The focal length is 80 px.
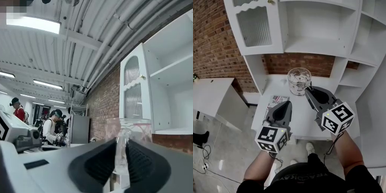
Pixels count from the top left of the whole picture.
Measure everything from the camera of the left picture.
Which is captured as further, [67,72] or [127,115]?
[67,72]

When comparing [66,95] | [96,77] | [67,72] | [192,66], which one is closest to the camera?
[192,66]

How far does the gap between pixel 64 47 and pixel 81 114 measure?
8.330 feet

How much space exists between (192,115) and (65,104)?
481.2 centimetres

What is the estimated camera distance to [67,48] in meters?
1.92

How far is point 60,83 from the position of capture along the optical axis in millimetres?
3856

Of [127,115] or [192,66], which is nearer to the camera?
[192,66]

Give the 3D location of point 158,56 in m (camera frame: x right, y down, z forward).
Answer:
(0.526, -0.372, 0.529)

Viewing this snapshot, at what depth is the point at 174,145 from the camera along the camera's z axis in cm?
35.1

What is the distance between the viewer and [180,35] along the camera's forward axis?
0.926 feet

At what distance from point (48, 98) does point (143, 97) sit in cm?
493.9

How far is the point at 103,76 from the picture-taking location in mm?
2275

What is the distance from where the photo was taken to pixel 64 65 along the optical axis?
8.610ft

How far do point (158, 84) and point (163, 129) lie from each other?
288 mm

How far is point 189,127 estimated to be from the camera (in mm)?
255

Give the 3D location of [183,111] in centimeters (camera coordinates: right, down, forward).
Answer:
(54.0, 9.7, 31.0)

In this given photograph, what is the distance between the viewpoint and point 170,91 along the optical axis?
0.43 meters
